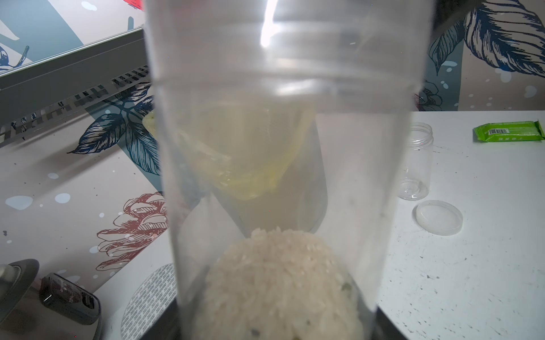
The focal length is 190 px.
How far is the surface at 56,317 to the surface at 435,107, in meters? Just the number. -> 0.928
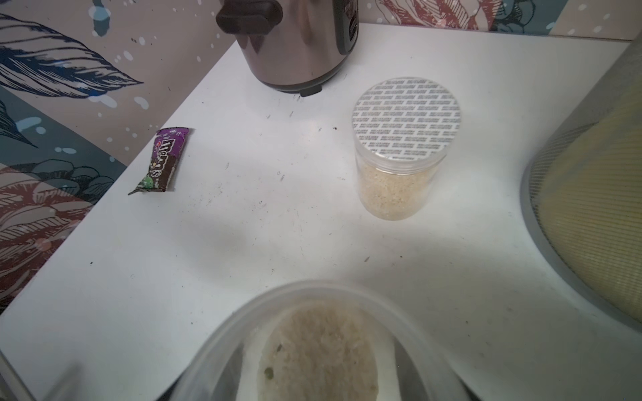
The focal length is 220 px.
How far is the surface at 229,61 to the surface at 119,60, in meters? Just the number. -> 0.189
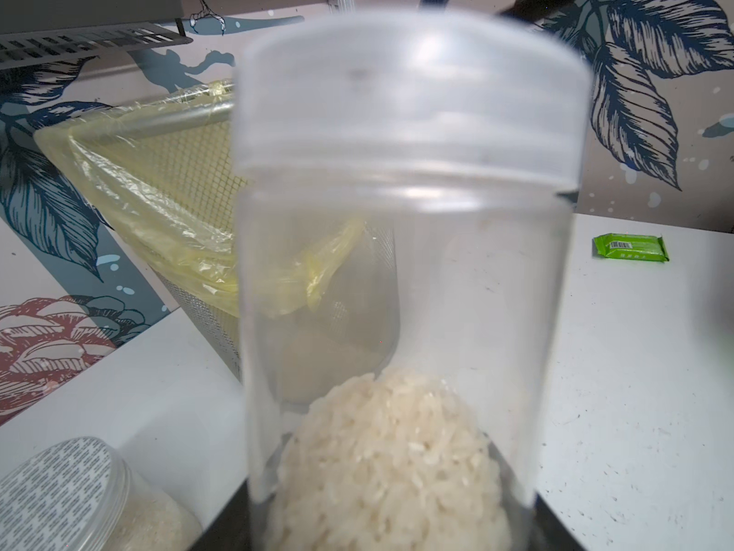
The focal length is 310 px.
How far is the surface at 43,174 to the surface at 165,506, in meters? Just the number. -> 0.443
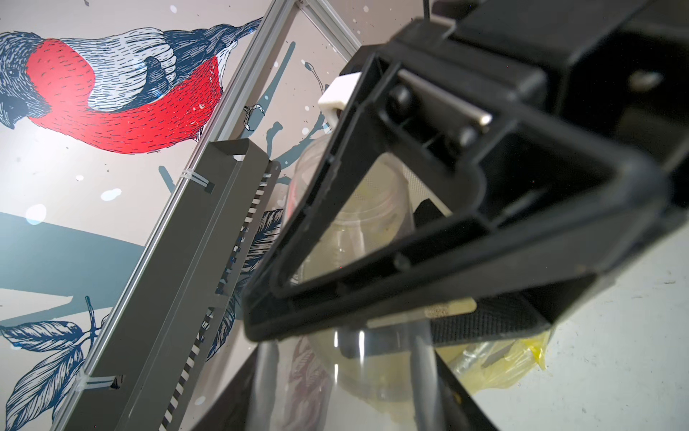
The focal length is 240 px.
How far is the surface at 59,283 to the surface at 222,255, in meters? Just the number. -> 0.240
